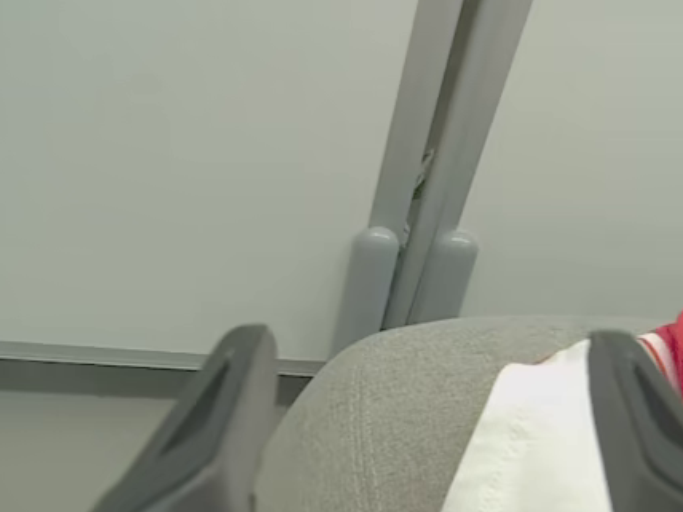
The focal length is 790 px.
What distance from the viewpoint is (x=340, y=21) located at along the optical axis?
1.992 ft

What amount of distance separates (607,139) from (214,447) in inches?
25.31

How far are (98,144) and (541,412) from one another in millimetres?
490

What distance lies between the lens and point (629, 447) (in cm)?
8.5

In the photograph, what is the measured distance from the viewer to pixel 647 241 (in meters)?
0.729

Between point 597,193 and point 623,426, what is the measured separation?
646 millimetres

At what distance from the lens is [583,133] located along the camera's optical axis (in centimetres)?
66.6

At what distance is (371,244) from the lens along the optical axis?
2.313ft

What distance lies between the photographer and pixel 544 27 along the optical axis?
0.617m

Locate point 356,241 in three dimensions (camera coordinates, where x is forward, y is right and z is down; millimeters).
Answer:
(708, 16, -13)

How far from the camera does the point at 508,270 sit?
73.9 cm

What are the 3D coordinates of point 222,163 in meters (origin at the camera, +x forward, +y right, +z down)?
(0.661, -0.094, -0.075)

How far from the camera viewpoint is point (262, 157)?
0.660 meters

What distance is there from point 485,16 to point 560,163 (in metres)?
0.146

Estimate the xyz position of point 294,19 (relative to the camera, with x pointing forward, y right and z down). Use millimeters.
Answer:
(606, -32, -173)

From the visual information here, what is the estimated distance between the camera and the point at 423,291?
735mm

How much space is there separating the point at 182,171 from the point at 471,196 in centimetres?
24.6
